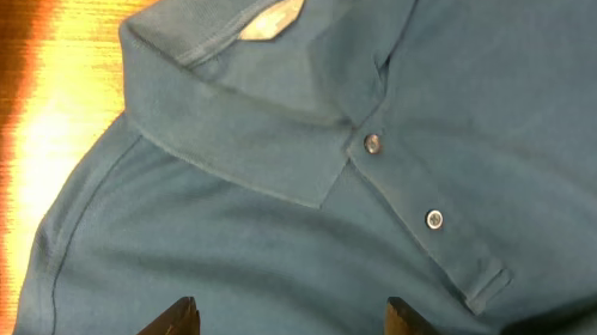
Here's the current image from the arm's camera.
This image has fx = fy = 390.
Q: Range to point column 182, row 178? Roughly is fine.
A: 223mm
Q: Give me the difference in range between point column 505, row 150 and point column 68, row 254, the first being farther. Roughly is fine.
A: 44mm
Q: Is point column 46, row 32 further away from the camera than point column 462, row 109?
A: No
